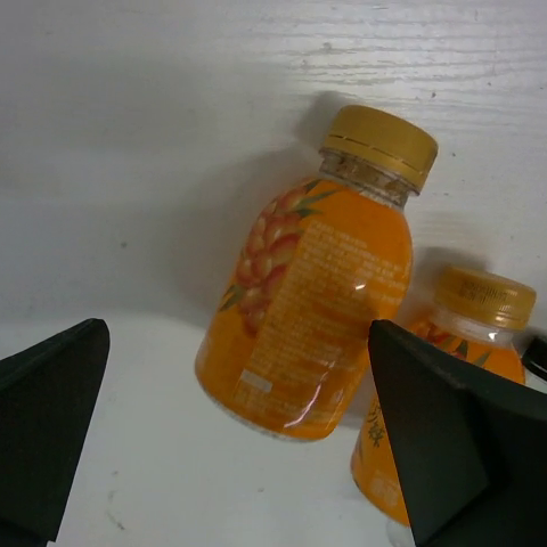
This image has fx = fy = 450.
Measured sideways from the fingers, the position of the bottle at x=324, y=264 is 2.8 cm to the right.
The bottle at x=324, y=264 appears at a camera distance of 14.3 cm.
